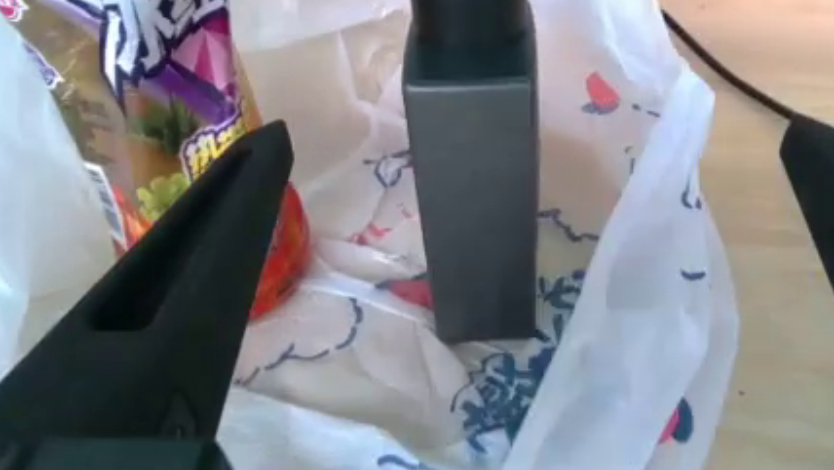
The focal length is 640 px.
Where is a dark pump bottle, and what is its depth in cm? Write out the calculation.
Position in the image: (468, 75)
Edge pixels: (406, 110), (537, 106)
Size in pixels = √((537 - 406)² + (110 - 106)²) = 131 px
Real size ≈ 3.3 cm
Depth = focal length · real size / size in pixels = 640 · 3.3 / 131 = 16.1 cm
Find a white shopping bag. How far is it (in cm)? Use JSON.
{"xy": [365, 406], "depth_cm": 19.6}
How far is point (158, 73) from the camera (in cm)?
16.3
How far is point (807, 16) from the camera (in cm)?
39.6
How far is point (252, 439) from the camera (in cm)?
18.5
